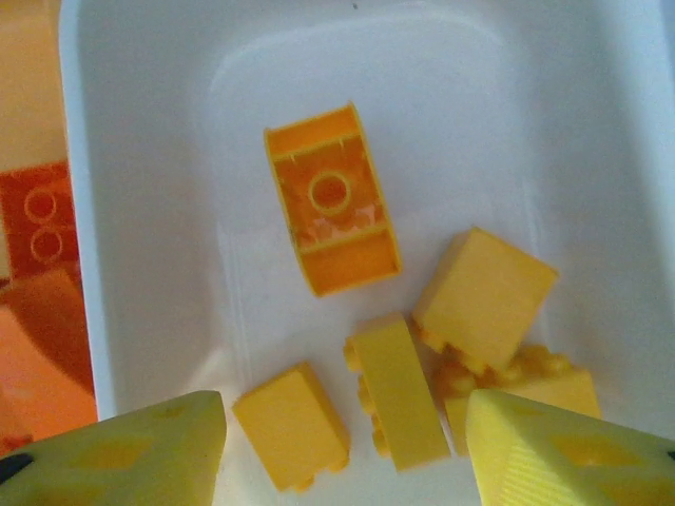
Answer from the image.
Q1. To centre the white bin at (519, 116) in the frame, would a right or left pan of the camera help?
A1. Right.

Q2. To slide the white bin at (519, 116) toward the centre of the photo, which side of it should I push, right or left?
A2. Right.

